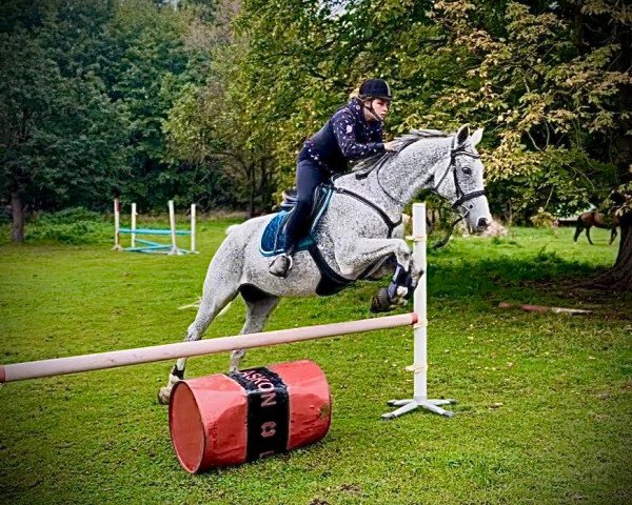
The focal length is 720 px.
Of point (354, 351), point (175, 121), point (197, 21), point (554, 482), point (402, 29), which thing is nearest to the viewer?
point (554, 482)

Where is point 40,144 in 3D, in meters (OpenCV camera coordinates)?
(-7.54, -2.96, 19.58)

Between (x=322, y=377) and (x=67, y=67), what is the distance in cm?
2030

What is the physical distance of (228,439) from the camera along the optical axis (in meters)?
4.21

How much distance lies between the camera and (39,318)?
9.63m

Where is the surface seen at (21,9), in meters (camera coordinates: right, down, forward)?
(-7.33, -6.04, 17.80)

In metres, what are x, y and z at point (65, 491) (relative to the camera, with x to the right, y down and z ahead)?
(-1.42, 1.36, 4.06)

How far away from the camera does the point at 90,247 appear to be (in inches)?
753

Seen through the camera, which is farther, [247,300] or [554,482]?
[247,300]

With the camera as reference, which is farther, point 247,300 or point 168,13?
point 168,13

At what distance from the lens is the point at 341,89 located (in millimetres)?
9820

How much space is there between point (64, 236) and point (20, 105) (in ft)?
12.7

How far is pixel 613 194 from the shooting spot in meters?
8.48

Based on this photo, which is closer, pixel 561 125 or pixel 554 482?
pixel 554 482

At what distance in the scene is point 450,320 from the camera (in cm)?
891

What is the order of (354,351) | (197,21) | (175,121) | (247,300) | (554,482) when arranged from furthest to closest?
(197,21) → (175,121) → (354,351) → (247,300) → (554,482)

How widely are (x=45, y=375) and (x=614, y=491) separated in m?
3.06

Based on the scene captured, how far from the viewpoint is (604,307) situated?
9.04 metres

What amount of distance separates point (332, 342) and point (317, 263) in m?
3.92

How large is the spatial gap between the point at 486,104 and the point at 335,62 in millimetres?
2946

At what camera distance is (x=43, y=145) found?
19.7m

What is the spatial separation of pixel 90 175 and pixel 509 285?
14.7 meters

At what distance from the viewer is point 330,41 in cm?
1049
